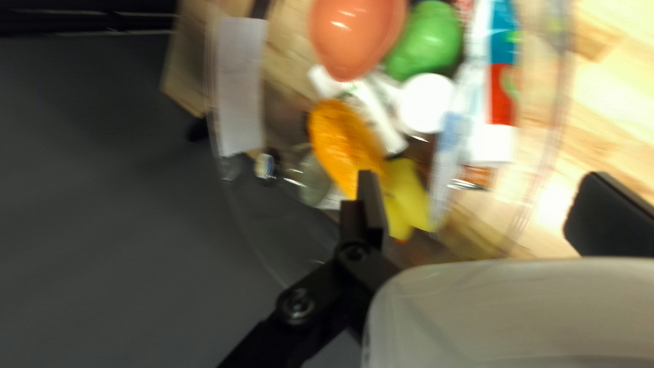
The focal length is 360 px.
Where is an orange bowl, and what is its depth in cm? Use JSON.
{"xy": [355, 26], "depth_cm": 30.2}
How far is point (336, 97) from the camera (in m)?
0.357
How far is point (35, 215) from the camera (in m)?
0.415
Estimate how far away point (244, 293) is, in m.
0.462
